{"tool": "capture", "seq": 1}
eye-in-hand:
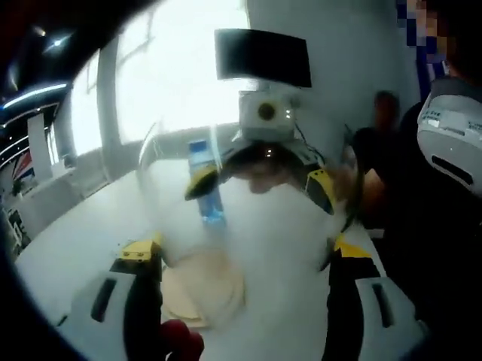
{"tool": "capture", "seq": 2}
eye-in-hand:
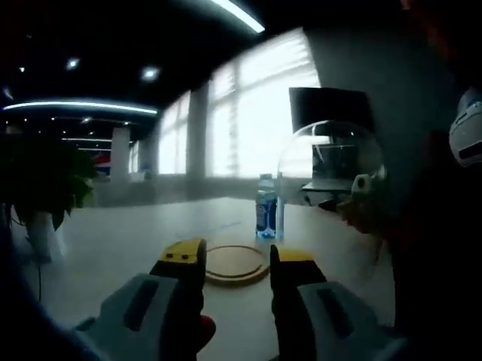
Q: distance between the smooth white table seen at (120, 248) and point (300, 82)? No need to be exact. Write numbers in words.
one hundred ninety-one centimetres

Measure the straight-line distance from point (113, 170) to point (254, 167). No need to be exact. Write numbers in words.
four hundred forty-one centimetres

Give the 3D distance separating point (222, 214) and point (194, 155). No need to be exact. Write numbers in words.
two hundred eight centimetres

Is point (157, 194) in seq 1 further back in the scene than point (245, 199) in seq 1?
yes

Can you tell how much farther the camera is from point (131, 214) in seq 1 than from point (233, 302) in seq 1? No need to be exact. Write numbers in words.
twenty-six centimetres

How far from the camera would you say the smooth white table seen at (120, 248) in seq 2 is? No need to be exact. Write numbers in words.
thirty-two centimetres

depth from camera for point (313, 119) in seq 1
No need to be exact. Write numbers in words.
one hundred three centimetres

